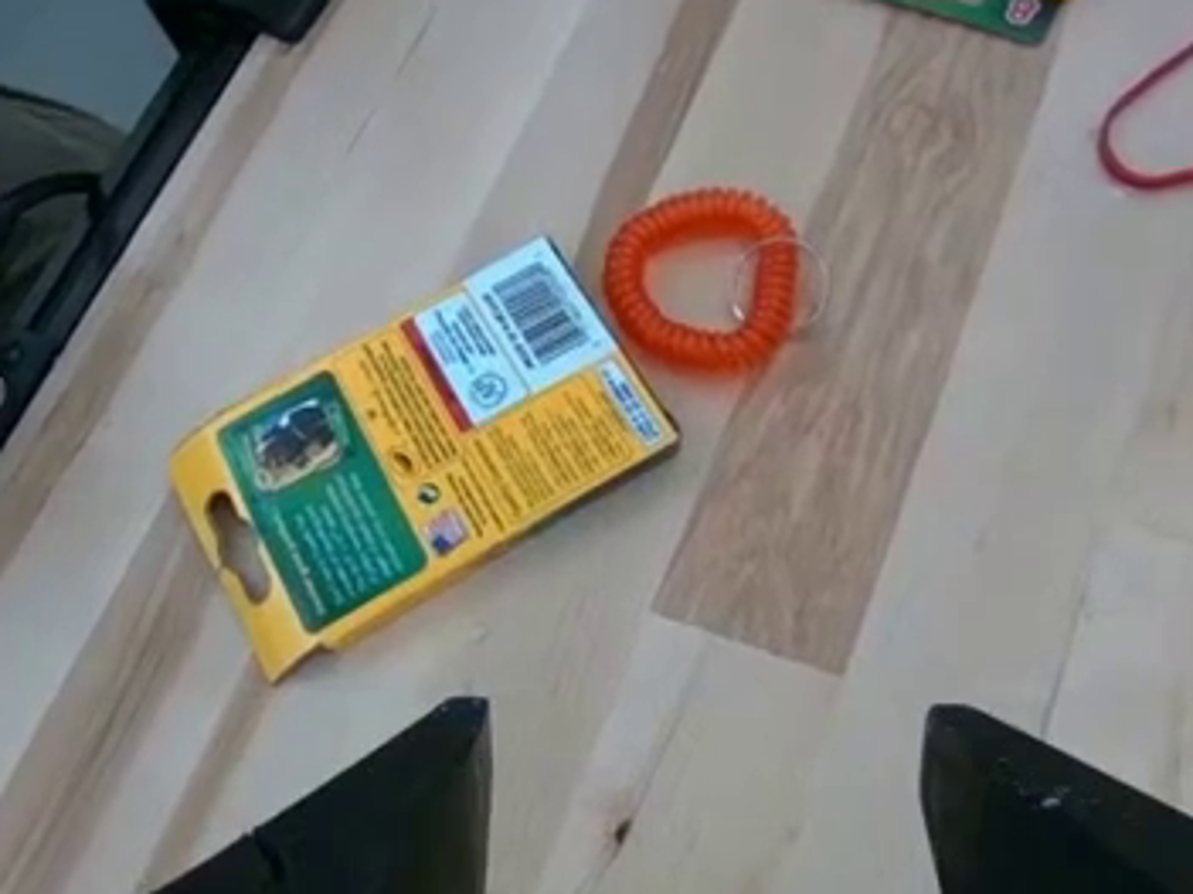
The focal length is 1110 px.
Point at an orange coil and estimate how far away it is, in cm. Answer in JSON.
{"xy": [698, 215], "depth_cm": 28.9}
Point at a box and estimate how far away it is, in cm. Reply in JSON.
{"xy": [395, 463], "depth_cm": 26.8}
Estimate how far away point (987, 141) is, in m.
0.29
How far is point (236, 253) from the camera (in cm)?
31.3
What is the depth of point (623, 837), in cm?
23.9
